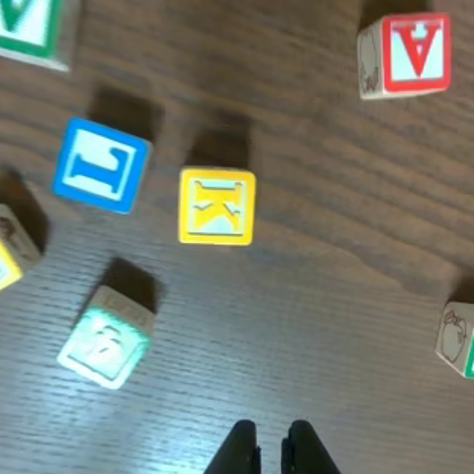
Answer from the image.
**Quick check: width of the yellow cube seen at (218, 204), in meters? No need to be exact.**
0.03

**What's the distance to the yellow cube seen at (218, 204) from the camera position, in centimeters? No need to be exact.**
20

